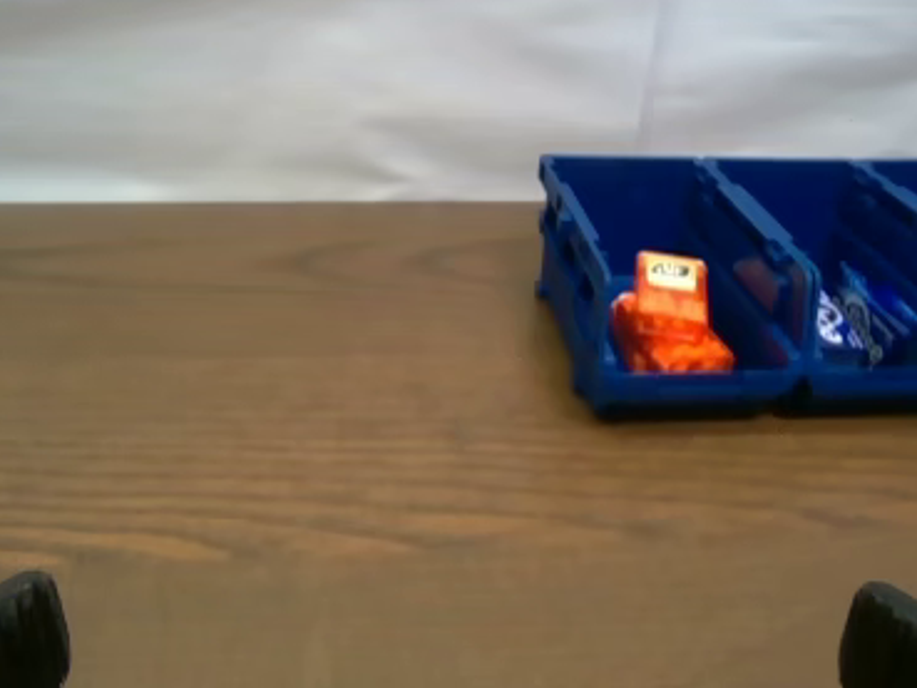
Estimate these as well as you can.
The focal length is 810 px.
Q: Ignoring left-right and up-down, how far ahead of the fingers along the tool axis is the orange candies at pixel (672, 314)? Measure in millimetres.
A: approximately 300 mm
Q: which way to nudge the arm for the tray at pixel (704, 391), left or right
A: right
Q: to reach the orange candies at pixel (672, 314) do the jaws go right?
A: yes
